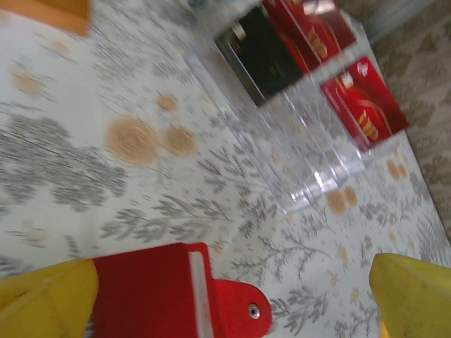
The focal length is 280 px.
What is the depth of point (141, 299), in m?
0.170
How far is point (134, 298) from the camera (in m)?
0.168
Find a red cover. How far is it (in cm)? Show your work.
Position in the image: (365, 105)
Edges: (343, 71), (386, 138)
Span in the image = √((386 - 343)² + (138 - 71)²) = 80 px
Actual span ≈ 8.1 cm
Distance = focal length × actual span / span in the image = 280 × 8.1 / 80 = 28.4 cm
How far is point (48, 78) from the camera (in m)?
0.196
